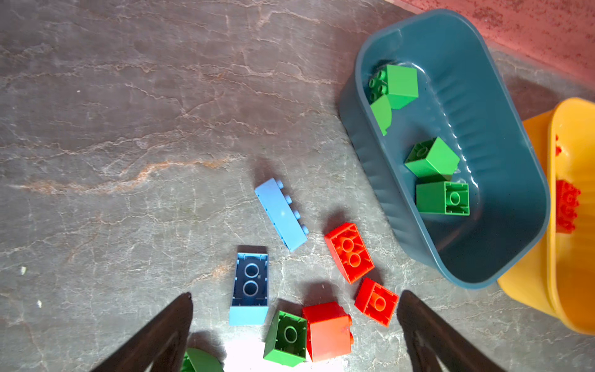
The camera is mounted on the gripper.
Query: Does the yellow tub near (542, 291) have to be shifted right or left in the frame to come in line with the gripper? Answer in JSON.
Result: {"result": "left"}
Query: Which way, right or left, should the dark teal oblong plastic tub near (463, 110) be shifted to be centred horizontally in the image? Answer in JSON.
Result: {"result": "left"}
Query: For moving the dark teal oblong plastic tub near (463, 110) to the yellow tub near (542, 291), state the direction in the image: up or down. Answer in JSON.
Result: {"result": "down"}
